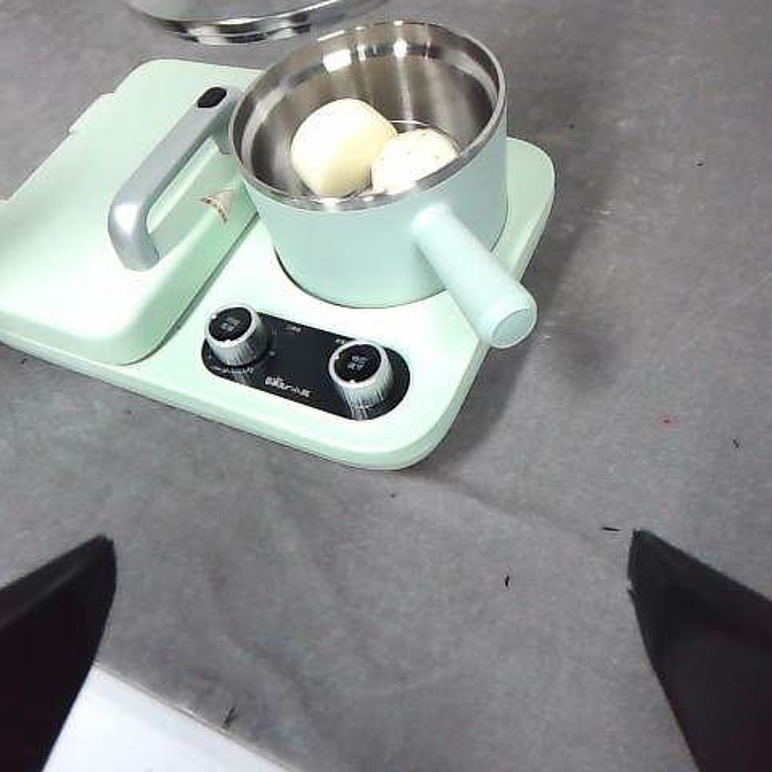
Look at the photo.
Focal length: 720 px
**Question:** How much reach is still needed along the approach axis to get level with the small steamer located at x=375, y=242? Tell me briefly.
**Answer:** About 29 cm, forward only.

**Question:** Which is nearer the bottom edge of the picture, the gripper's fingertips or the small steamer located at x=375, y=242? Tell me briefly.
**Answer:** The gripper's fingertips are closer to the bottom edge than the small steamer located at x=375, y=242.

